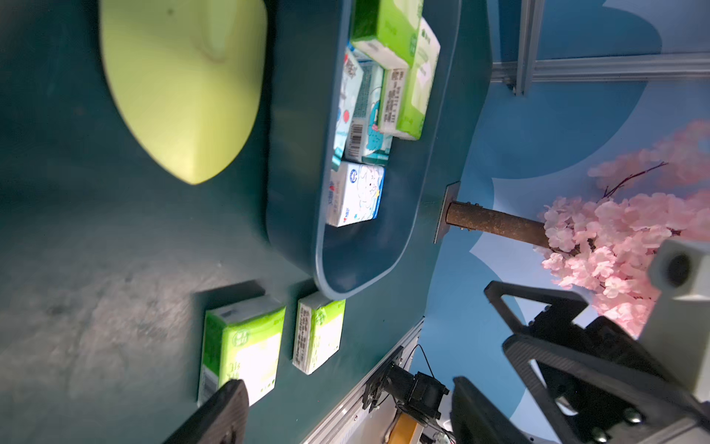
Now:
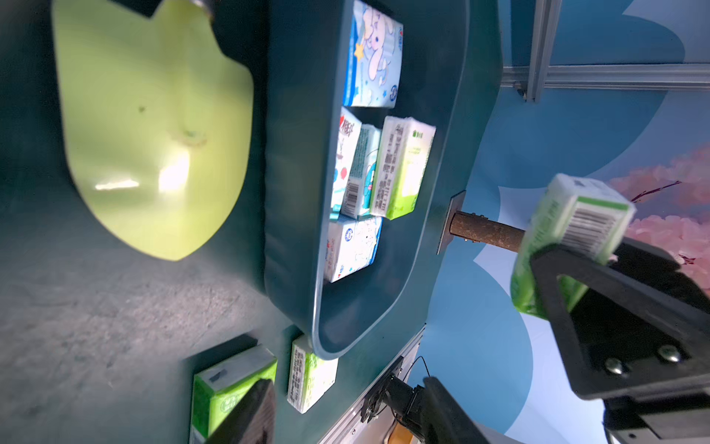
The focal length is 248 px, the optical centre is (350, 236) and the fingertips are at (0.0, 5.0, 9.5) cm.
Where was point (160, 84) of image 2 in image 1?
out of view
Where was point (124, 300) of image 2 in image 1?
[143, 214]
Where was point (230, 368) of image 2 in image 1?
[240, 309]
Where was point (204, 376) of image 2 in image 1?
[215, 312]
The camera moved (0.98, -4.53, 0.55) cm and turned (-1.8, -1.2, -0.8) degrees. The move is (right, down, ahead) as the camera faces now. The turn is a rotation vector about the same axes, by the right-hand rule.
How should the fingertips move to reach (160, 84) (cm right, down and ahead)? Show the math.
Same point in image 1: out of view, so can't triangulate
Estimated depth ≈ 9.8 cm
Right of the camera ≈ -7.5 cm
Down from the camera ≈ -5.7 cm
Offset = (right, down, depth) − fingertips = (-7.5, -5.7, 9.8) − (0.0, 5.0, 9.5) = (-7.5, -10.7, 0.3) cm
Between the fingers? no
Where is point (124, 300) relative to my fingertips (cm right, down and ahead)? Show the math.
Same point in image 1: (143, 214)
Lens distortion: small
With the camera's turn undone = (143, 214) rotated by (1.8, 1.2, 0.8) degrees = (151, 204)
Parallax in y = 204 − 300 = -96 px
Pixels from centre = 204 − 236 = -32 px
Depth = (focal length × move down − pixels from centre × move ahead) / parallax = (248 × (-4.53) − (-32) × 0.55) / (-96) = (-1123.44 − (-17.6)) / (-96) = -1105.84 / (-96) = 11.5 cm
Right of the camera ≈ -10.5 cm
Down from the camera ≈ 2.7 cm
Offset = (right, down, depth) − fingertips = (-10.5, 2.7, 11.5) − (0.0, 5.0, 9.5) = (-10.5, -2.3, 2.0) cm
Between the fingers? no
